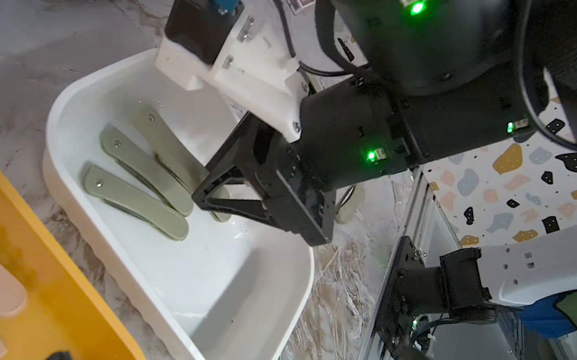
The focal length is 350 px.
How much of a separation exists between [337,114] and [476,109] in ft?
0.20

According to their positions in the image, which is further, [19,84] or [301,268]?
[301,268]

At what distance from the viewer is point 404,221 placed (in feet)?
2.24

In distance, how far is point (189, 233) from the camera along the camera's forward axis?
0.31 meters

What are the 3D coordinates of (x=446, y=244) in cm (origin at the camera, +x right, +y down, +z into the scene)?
(32.4, 12.8, 80.3)

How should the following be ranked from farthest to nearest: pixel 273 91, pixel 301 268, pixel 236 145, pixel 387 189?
pixel 387 189
pixel 301 268
pixel 236 145
pixel 273 91

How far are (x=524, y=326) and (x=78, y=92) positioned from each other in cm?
122.2

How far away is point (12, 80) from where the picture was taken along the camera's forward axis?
23.2cm

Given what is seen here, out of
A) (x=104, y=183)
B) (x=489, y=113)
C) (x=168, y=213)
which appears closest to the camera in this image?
(x=489, y=113)

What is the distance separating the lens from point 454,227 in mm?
859

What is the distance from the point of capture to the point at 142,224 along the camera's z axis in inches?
11.05

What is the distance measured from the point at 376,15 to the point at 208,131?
0.23 m

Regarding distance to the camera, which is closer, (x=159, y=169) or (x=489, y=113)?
(x=489, y=113)

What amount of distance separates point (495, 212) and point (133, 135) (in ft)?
2.53

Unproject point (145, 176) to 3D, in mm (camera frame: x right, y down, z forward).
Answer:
(-124, -2, 284)

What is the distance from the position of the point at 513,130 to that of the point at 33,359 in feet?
0.95

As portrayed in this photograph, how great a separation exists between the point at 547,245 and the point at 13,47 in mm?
564

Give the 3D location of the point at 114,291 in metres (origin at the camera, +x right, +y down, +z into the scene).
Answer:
(-0.135, 0.081, 0.254)

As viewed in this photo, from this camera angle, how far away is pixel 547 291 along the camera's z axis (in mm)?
445

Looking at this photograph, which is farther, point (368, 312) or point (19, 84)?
point (368, 312)

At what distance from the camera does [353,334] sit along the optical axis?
47.2 cm

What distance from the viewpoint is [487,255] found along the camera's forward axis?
501mm

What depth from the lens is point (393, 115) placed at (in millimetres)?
180
